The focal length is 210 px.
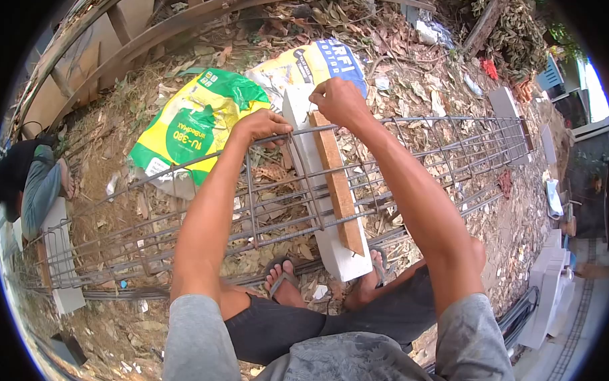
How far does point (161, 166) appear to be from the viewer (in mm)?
566

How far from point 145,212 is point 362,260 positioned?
0.772 metres

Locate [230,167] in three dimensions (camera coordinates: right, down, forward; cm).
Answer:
(-12.6, -4.0, 33.5)

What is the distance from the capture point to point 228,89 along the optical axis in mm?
628

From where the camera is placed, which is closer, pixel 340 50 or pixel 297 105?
pixel 297 105

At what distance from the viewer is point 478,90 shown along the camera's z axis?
0.869 metres

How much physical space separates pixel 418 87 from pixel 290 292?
106.4cm

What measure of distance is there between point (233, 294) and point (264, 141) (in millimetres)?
330

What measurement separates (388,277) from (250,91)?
2.840ft

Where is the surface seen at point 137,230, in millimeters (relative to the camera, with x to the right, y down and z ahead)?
(-634, 136, 575)

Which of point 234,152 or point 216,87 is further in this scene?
point 216,87

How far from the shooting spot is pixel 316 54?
0.700 m

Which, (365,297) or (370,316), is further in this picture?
(365,297)

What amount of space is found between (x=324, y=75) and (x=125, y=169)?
2.885 feet

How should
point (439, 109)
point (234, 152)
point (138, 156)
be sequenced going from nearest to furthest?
point (234, 152) → point (138, 156) → point (439, 109)

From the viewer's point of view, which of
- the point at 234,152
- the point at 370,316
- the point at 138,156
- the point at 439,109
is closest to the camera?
the point at 234,152

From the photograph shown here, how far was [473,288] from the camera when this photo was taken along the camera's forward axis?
175 millimetres

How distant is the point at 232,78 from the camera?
0.644m

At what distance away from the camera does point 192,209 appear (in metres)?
0.290

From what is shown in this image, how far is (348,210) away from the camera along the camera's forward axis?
0.472 meters

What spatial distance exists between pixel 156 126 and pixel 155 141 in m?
0.058

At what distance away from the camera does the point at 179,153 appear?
2.004 feet

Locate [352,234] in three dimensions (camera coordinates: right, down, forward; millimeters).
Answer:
(111, 101, 458)
